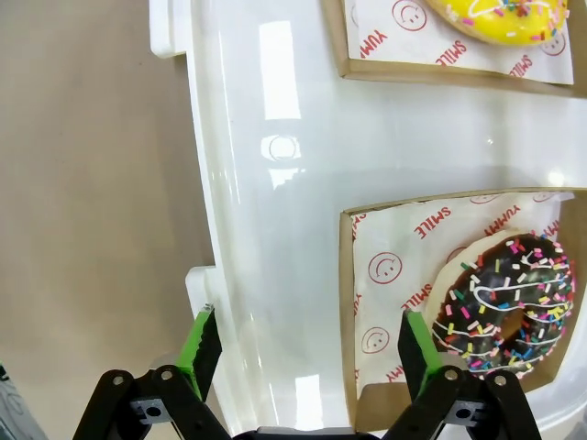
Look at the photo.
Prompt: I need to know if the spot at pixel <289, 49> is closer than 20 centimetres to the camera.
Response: Yes.

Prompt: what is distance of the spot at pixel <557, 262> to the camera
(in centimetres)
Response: 12.8

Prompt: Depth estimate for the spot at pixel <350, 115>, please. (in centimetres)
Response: 14.9

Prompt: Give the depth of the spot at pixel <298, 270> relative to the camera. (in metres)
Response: 0.172

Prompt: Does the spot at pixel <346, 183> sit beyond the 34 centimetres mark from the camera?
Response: No.

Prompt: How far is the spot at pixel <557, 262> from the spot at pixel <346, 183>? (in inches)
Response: 4.6

